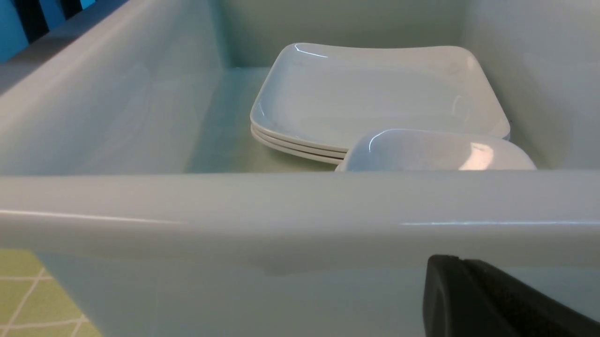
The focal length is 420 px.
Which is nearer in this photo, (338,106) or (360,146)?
(360,146)

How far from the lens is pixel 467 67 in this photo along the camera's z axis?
19.09 inches

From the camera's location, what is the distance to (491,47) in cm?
49.8

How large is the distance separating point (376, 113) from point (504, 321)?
0.357m

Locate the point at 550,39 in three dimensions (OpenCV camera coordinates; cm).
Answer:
(22.6, -12.3, 38.7)

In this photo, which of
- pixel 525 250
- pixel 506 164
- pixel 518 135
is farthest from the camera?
pixel 518 135

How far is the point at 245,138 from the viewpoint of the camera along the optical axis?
0.431 metres

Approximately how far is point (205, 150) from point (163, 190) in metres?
0.283

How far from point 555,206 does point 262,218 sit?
0.085 metres

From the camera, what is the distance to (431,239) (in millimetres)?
120

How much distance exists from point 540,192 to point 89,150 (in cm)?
22.4

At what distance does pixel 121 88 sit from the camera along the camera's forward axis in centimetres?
28.5

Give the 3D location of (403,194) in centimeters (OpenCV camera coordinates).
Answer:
(3.1, 0.6, 13.0)

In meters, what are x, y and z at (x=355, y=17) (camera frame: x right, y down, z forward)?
(0.070, -0.205, 0.555)

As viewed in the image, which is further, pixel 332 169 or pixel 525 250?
pixel 332 169

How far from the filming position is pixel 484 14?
0.520m

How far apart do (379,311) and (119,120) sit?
0.208 metres

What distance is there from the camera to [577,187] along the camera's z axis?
129 mm

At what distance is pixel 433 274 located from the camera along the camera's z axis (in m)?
0.108

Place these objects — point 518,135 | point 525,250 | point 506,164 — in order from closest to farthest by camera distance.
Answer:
1. point 525,250
2. point 506,164
3. point 518,135

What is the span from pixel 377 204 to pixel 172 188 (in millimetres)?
65

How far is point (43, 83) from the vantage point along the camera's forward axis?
221 mm

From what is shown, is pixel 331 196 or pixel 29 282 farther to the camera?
pixel 29 282
